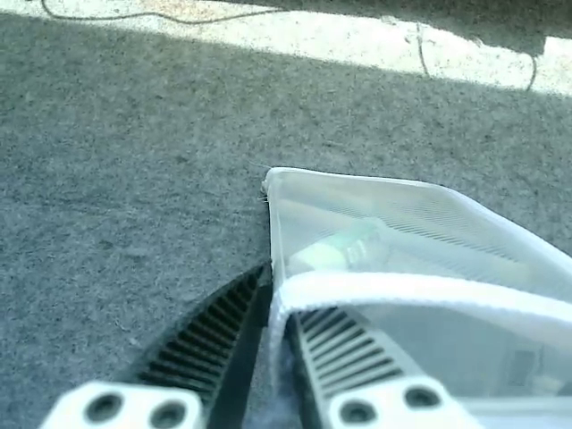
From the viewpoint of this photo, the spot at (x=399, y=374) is 8 cm away.
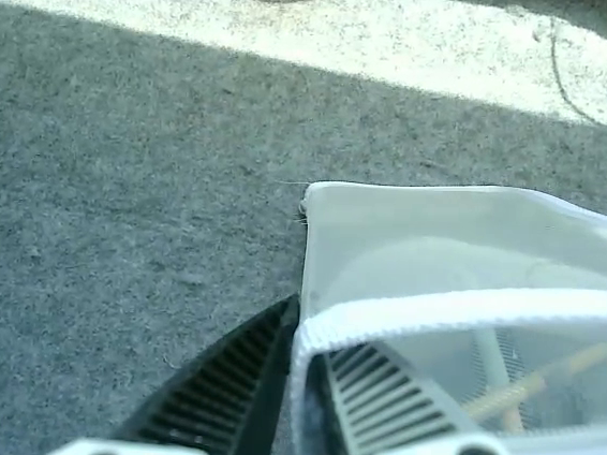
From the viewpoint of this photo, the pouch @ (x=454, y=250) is 27 cm away.
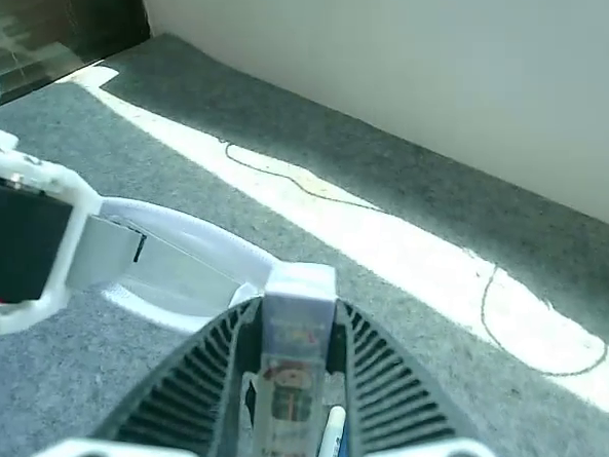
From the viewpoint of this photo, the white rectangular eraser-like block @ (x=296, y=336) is 12 cm away.
